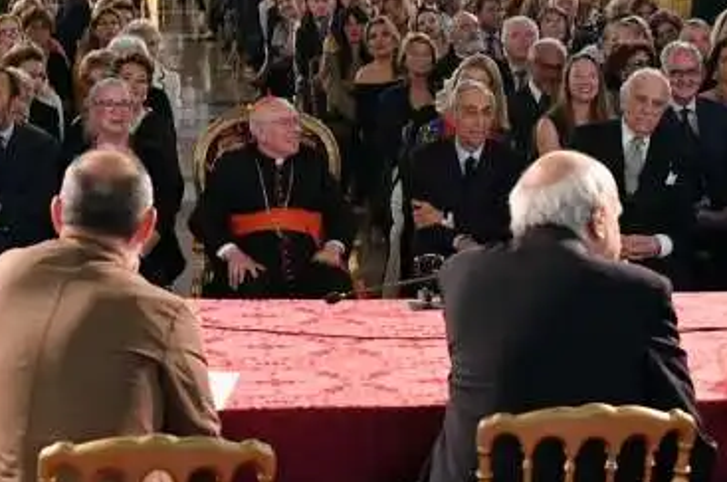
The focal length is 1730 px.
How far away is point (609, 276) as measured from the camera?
11.1 feet

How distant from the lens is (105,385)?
3247mm

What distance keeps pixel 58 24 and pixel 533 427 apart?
33.5 feet

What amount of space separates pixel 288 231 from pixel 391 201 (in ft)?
2.83

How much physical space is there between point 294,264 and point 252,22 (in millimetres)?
10744

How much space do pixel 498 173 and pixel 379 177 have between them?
8.89 ft

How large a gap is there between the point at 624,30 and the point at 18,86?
3348 millimetres

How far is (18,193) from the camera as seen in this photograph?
6.50 meters

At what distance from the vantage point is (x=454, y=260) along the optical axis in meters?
3.56

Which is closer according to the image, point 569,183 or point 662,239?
point 569,183

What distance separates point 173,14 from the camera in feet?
83.8

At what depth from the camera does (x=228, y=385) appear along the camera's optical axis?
386cm

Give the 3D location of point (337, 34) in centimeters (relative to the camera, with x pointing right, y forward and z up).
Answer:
(-17, 1142, 137)

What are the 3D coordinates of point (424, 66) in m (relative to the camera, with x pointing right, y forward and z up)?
(0.30, 8.29, 0.84)

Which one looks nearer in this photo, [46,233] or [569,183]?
[569,183]

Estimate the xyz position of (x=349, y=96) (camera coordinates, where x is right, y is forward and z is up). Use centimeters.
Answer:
(-9, 1066, 89)

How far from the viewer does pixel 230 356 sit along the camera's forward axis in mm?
4163

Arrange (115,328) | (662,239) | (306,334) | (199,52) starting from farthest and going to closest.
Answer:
(199,52) → (662,239) → (306,334) → (115,328)

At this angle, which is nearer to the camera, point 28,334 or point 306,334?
point 28,334

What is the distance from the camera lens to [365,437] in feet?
12.5

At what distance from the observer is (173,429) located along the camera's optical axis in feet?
11.0

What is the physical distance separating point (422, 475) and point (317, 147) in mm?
2990

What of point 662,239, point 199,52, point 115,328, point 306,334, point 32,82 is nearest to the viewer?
point 115,328
